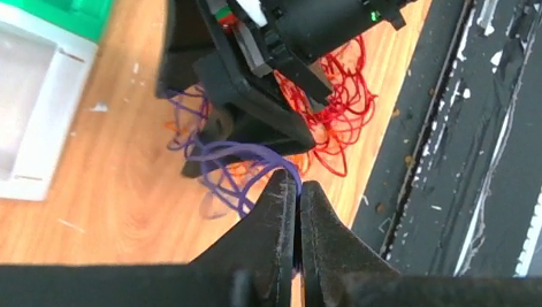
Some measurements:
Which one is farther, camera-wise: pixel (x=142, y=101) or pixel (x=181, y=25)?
Pixel (x=142, y=101) lies farther out.
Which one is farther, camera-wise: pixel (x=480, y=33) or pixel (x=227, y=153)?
Pixel (x=480, y=33) lies farther out.
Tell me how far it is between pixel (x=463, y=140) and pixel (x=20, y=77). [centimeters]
They're about 36.9cm apart.
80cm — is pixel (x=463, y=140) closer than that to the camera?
yep
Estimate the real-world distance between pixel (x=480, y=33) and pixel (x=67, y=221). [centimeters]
Best guess: 38.4cm.
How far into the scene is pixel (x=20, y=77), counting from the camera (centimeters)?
Estimated at 38.9cm.
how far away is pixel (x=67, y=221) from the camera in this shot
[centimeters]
39.7cm.
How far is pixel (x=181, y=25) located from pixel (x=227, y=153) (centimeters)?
approx 7.2cm
